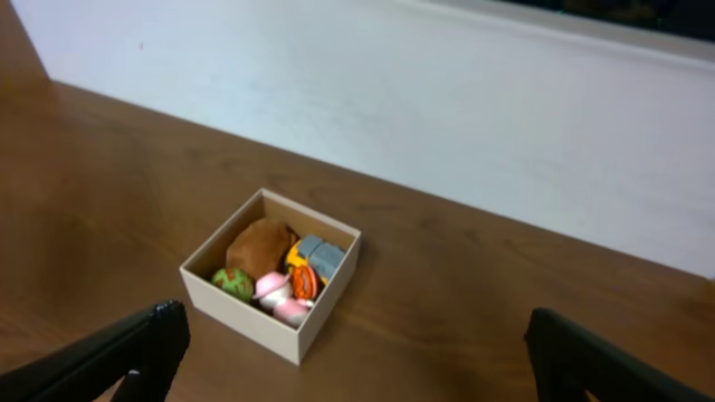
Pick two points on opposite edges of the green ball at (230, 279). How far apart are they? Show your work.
Real size ≈ 6.1 cm
Endpoints: (216, 271), (253, 292)
Size in the image = √((253 - 216)² + (292 - 271)²) = 43 px
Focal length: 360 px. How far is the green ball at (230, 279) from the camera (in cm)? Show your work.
Depth = focal length × real size / size in the image = 360 × 6.1 / 43 = 51.1 cm
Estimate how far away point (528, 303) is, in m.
0.619
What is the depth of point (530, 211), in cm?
73.5
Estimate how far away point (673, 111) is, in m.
0.537
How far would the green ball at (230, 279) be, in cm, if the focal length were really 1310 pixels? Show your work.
Depth = focal length × real size / size in the image = 1310 × 6.1 / 43 = 185.8 cm
